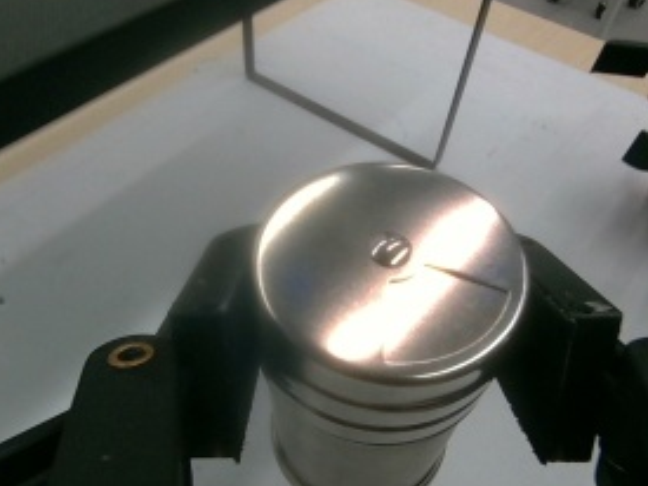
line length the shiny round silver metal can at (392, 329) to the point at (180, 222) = 32 centimeters
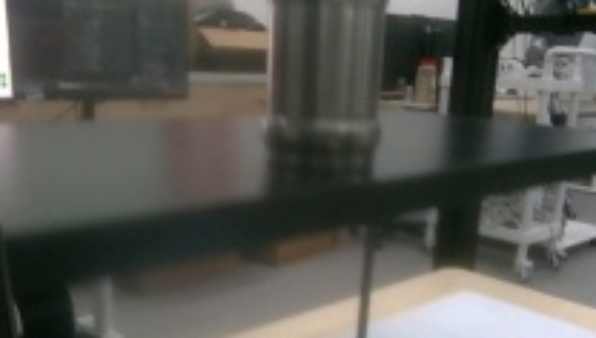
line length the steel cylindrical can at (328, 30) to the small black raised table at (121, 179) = 8 centimeters
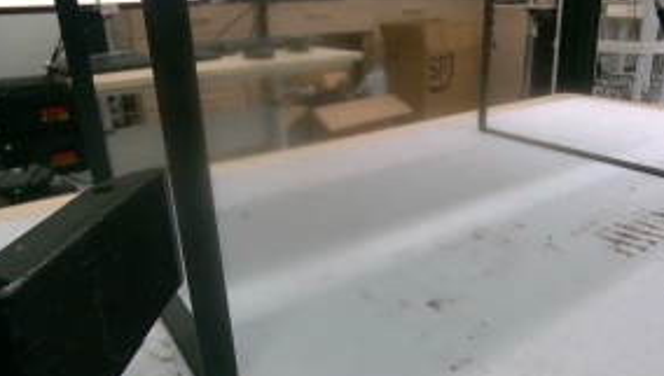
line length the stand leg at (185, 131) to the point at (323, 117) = 224 centimeters
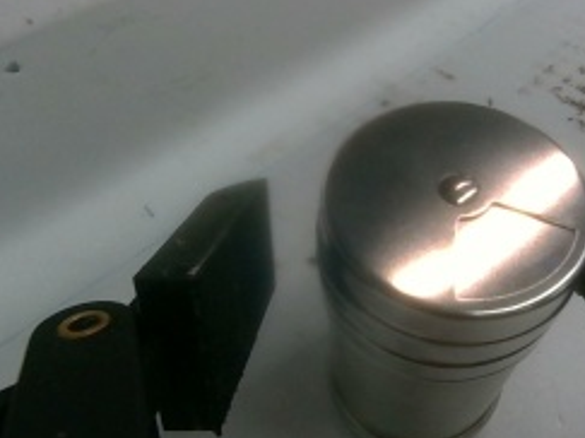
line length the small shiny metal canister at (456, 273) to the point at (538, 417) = 9 centimeters
